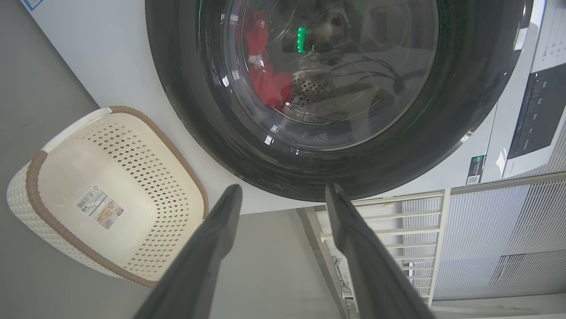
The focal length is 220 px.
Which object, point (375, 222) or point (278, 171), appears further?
point (375, 222)

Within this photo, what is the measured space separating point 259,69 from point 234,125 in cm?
11.9

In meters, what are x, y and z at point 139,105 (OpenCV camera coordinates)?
(-0.271, -0.093, 0.402)

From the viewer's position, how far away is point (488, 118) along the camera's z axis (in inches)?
12.74

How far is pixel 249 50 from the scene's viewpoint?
374mm

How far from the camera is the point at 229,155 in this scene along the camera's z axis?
0.381m

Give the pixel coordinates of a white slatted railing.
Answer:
[397, 208]

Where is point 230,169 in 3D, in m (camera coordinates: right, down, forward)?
(-0.096, 0.028, 0.397)

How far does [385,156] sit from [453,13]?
20.4cm

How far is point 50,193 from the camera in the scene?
0.336 m

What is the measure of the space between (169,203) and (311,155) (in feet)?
1.167

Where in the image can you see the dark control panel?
[531,115]

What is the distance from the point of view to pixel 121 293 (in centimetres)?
40.7

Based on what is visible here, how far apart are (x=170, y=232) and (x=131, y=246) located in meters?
0.079

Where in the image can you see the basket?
[36, 177]

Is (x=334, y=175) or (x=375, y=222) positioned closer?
(x=334, y=175)

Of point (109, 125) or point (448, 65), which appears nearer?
point (448, 65)

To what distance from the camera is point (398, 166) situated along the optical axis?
13.66 inches

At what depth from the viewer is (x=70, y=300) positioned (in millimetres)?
332

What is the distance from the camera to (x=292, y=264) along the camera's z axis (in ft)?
4.058
